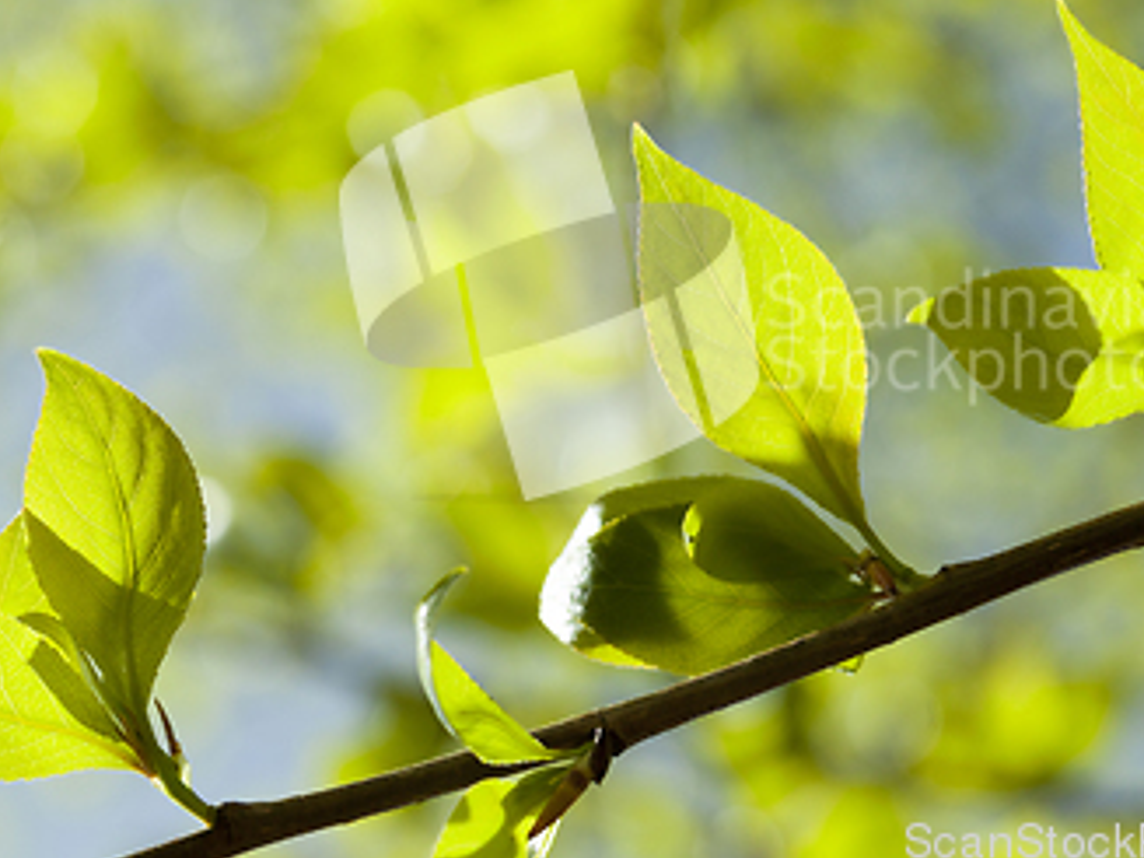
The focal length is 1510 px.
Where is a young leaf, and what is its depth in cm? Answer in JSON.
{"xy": [753, 330], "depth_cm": 14.5}
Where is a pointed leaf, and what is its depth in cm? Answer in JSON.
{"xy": [1096, 355], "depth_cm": 14.7}
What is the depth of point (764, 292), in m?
0.143
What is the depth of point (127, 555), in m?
0.142
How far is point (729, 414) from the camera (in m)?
0.147
